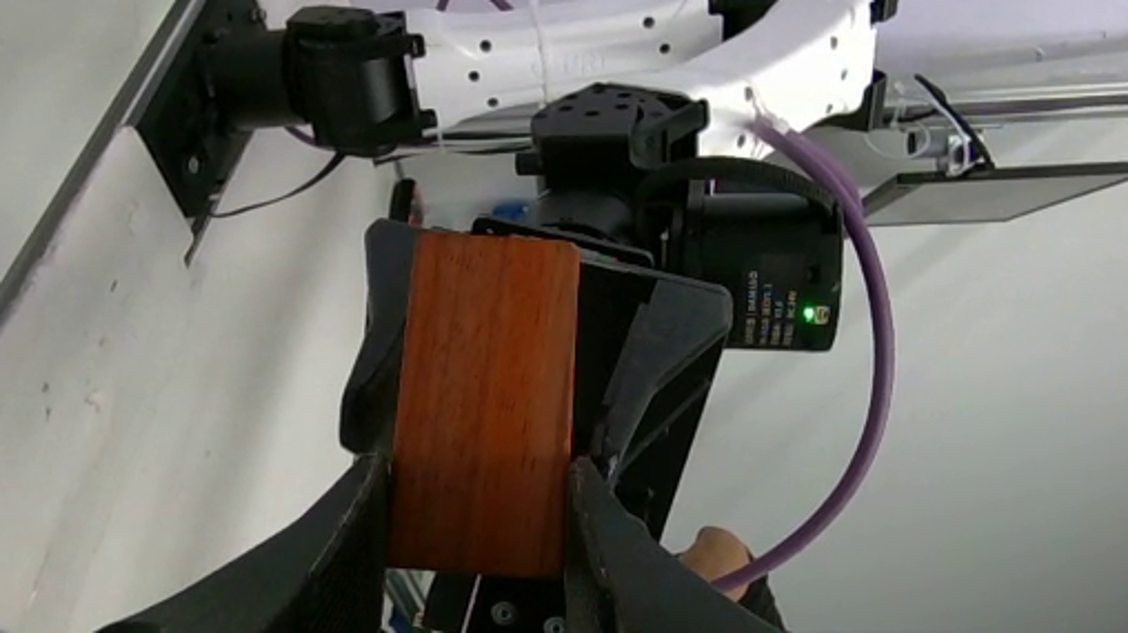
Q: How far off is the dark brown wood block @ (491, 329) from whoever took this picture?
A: It's about 14.9 cm away.
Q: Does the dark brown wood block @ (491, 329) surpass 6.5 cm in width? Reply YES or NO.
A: NO
